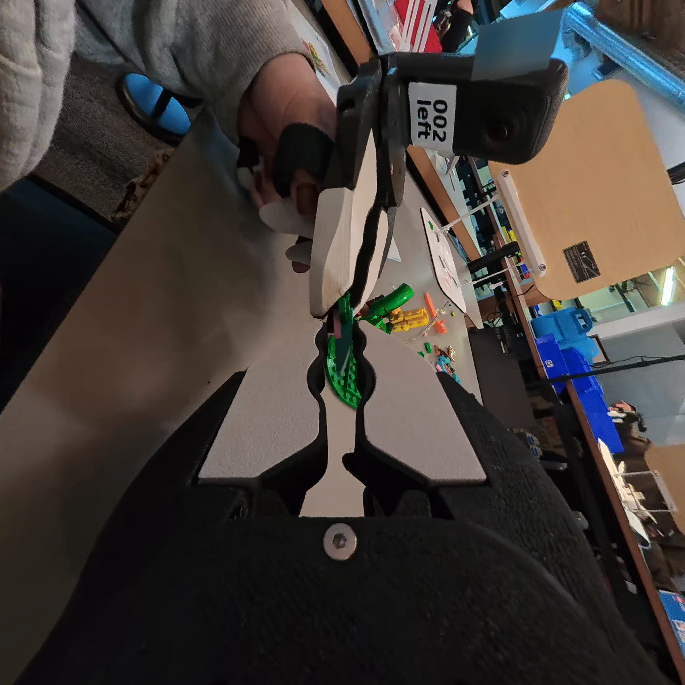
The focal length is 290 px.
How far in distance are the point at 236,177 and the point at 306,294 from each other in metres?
0.10

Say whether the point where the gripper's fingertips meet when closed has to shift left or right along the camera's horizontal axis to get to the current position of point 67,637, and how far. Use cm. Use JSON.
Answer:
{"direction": "left", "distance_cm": 4.0}

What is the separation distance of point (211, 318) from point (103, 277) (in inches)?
1.91

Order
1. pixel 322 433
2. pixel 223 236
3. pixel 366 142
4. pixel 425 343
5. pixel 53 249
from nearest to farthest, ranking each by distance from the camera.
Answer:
pixel 322 433 → pixel 366 142 → pixel 223 236 → pixel 53 249 → pixel 425 343

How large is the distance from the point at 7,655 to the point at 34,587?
15 millimetres

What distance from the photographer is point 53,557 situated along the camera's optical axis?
3.58 inches

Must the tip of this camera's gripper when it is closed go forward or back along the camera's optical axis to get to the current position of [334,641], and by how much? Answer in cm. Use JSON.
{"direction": "back", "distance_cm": 10.5}

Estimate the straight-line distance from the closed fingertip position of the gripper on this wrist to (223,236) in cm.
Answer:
10.5

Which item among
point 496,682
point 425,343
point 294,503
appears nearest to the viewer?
point 496,682

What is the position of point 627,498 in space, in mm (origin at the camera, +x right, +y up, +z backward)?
(1316, -722, -1329)

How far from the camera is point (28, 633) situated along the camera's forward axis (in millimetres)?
83

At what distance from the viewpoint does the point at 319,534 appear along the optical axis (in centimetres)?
5.1

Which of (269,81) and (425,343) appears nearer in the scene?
(269,81)

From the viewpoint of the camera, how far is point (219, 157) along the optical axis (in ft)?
0.67

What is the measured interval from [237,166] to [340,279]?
12.9cm

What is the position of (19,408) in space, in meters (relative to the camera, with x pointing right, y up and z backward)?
(-0.107, -0.022, -0.095)

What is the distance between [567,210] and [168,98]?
1.30 metres

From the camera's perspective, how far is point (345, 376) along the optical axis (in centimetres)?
23.0

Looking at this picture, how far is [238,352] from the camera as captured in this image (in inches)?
6.57

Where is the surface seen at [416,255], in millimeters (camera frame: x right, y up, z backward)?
(131, 154, -510)

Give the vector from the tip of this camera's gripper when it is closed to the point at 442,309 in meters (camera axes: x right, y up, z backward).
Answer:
(0.185, 0.054, -0.385)

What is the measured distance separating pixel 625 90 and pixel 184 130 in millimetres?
1280

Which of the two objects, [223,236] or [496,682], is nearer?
[496,682]

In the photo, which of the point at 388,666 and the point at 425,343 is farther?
the point at 425,343

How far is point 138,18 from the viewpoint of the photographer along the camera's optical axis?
165 mm

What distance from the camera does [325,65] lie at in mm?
430

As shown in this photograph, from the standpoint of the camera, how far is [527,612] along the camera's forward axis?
0.138 feet
